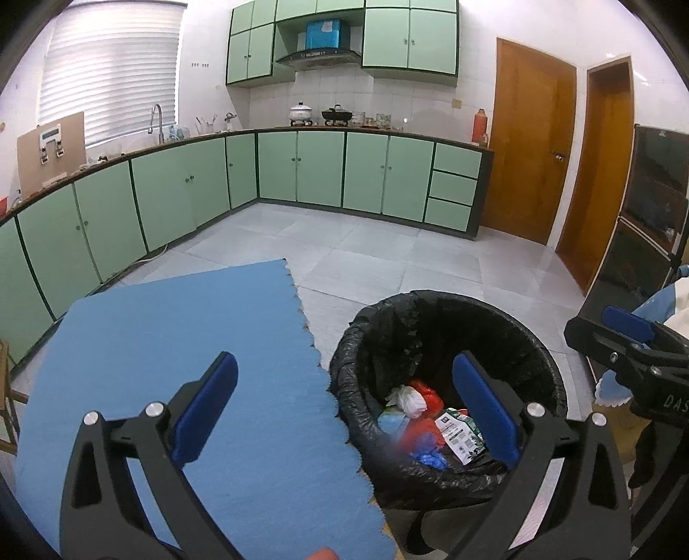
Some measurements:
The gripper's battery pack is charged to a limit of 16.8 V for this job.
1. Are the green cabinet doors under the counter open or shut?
They are shut.
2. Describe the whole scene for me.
A robot or hand-held gripper with blue pads is in a kitchen with pale green cabinets running along the walls under a dark countertop. In front of it are a blue surface with a jagged edge and a bin lined with a black bag holding some colourful rubbish. A window with white blinds is on the left, and wooden doors are on the right.
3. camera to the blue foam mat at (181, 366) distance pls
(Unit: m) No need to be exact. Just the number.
0.3
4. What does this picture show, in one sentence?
It shows a kitchen with green cabinets, seen from behind gripper jaws near a blue surface and a black-lined bin.
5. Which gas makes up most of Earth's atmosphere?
Nitrogen
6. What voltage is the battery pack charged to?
16.8 V
